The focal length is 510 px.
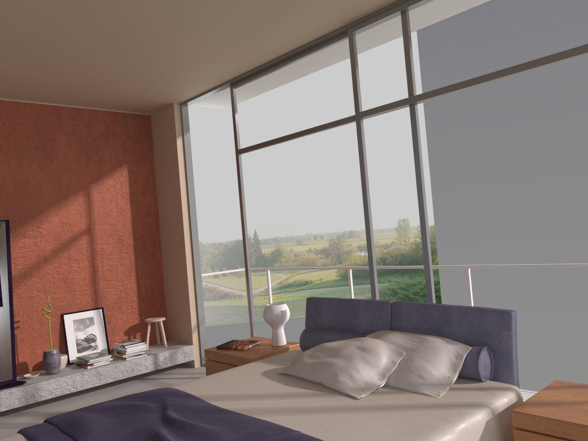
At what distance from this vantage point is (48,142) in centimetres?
564

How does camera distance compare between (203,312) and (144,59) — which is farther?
(203,312)

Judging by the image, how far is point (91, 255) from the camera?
231 inches

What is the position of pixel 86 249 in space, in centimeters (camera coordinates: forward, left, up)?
(583, 237, -33)

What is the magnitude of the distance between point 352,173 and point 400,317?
2019 cm

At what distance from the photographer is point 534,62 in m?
3.14

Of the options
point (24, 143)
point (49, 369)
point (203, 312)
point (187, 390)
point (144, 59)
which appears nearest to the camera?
point (187, 390)

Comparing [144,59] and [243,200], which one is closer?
[144,59]

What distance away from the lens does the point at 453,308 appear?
3.16 meters

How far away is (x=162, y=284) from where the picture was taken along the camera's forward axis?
6434 mm

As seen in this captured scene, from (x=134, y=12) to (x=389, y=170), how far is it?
67.4 ft

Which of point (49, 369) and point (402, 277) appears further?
point (402, 277)

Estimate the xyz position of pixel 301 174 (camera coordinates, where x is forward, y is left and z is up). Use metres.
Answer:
(23.18, -0.33, 2.10)

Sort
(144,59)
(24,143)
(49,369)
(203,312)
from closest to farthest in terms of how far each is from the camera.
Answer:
(144,59)
(49,369)
(24,143)
(203,312)

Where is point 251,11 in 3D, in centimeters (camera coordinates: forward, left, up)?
(379, 32, 156)

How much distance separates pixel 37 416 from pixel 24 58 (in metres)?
3.21

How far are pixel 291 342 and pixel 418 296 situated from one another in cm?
2001

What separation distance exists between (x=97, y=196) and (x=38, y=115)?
108 centimetres

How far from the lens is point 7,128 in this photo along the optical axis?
5.37 metres

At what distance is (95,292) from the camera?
586 centimetres

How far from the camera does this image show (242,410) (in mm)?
2714

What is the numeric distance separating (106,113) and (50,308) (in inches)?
92.5

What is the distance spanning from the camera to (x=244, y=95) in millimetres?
6016
